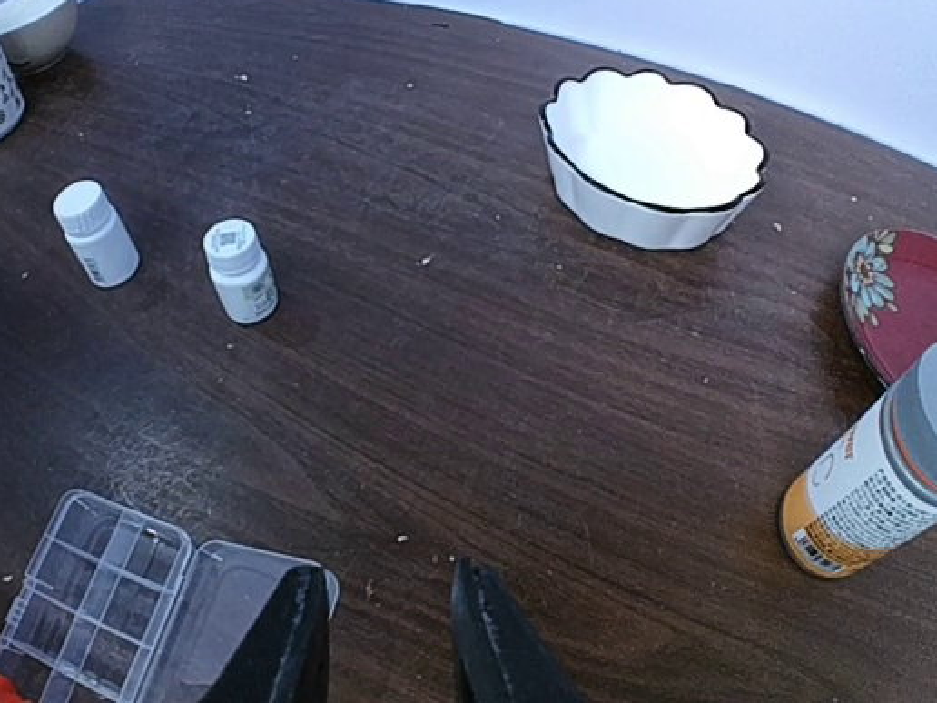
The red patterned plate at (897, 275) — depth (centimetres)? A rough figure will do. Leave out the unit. 29
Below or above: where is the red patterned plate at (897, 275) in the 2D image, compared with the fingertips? above
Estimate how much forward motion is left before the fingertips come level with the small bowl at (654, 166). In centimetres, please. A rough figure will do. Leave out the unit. 29
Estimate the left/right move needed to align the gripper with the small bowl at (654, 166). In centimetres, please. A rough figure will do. right 17
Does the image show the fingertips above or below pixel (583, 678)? above
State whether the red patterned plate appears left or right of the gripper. right
